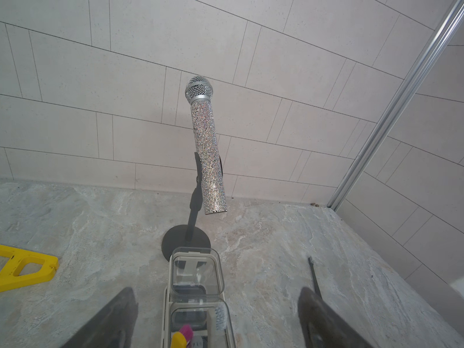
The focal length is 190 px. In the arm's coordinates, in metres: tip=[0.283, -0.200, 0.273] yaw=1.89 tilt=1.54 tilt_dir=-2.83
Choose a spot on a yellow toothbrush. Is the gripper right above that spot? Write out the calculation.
Yellow toothbrush: at (182, 336)
Going straight down, the gripper lands: below the picture
Offset right in the picture ~ -0.006 m
Offset up in the picture ~ 0.019 m
Picture right, in the arm's axes = (cos(yaw), sin(yaw)) = (cos(1.89), sin(1.89)) = (-0.314, 0.949)
Picture up, in the arm's axes = (-sin(yaw), cos(yaw)) = (-0.949, -0.314)
Move = offset right * picture right + offset up * picture up = -0.006 * (-0.314, 0.949) + 0.019 * (-0.949, -0.314) = (-0.016, -0.012) m
Target = tip + move = (0.283, -0.200) + (-0.016, -0.012) = (0.267, -0.212) m
Distance to move = sqrt((-0.016)**2 + (-0.012)**2) = 0.02000 m
Lined up (within 0.02 m)? 0.02000 >= 0.02, so no
